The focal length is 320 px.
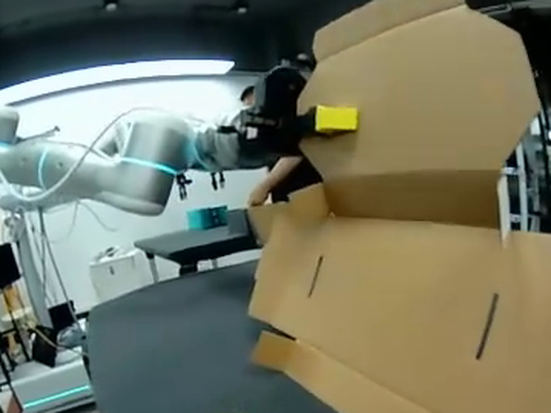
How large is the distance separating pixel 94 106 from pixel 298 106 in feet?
10.67

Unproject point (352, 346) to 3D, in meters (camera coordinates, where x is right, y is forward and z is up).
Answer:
(0.073, 0.268, -0.123)

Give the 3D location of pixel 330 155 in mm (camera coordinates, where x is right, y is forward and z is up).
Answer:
(57, 330, 54)

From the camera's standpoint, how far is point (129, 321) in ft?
1.67

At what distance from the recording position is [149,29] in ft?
9.73

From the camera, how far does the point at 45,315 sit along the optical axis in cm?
142.3

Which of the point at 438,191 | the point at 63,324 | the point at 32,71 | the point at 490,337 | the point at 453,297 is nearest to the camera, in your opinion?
the point at 490,337

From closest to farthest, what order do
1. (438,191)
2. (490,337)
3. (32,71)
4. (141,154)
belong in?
(490,337)
(438,191)
(141,154)
(32,71)

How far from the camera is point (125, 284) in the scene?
102.04 inches

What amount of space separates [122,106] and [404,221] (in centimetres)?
341.1

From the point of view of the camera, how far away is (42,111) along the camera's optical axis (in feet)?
8.43

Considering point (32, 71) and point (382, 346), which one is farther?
point (32, 71)

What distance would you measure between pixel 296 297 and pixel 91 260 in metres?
3.00

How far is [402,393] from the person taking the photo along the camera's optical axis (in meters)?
0.20

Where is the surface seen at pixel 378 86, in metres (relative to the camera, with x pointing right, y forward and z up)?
(0.095, 0.275, 0.115)

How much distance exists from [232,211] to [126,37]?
2.57m

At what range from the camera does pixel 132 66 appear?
2812 millimetres

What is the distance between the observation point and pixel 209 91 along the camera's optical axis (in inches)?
141.43

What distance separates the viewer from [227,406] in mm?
250

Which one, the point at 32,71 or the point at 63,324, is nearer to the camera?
the point at 63,324

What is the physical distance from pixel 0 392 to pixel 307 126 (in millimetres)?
2496

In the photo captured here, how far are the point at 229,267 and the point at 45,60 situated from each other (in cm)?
308.5

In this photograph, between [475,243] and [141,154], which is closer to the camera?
[475,243]
